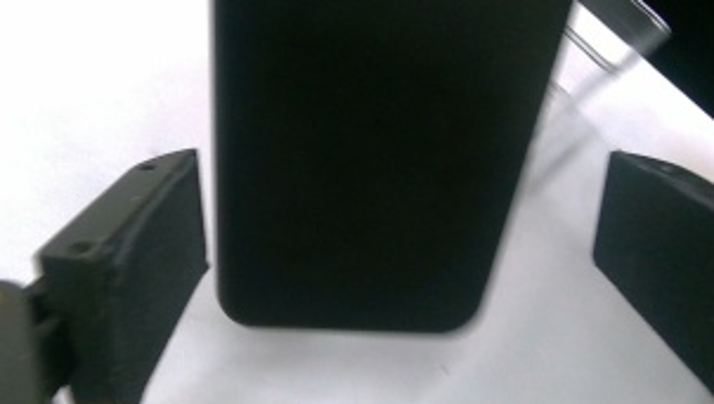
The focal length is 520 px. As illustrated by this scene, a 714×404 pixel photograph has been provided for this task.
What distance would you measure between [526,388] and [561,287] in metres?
0.06

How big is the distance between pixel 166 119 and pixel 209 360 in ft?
0.33

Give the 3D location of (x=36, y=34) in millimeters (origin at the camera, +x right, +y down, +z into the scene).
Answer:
(-132, -69, 204)

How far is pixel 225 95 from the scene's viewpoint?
0.11 meters

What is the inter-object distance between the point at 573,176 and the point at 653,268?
0.22 metres

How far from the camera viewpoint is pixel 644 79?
1.331 feet

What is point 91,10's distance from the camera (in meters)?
0.22

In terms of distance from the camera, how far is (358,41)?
108mm

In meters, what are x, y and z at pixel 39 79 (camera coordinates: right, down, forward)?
(-0.124, -0.048, 0.195)

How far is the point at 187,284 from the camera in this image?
0.310 ft

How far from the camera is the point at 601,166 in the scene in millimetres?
320

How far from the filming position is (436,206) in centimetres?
13.0

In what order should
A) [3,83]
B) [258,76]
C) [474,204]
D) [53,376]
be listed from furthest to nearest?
1. [3,83]
2. [474,204]
3. [258,76]
4. [53,376]

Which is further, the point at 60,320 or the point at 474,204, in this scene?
the point at 474,204

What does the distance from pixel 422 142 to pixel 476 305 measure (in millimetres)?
56

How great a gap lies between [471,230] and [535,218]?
5.87 inches

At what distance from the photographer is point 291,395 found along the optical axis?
174 millimetres

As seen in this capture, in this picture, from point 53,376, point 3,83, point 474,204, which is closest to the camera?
point 53,376

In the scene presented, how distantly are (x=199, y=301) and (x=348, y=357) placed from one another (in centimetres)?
5.7

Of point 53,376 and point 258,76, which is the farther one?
point 258,76

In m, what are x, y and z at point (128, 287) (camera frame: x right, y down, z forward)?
(-0.031, 0.011, 0.069)

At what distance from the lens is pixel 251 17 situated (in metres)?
0.10

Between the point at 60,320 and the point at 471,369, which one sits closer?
the point at 60,320
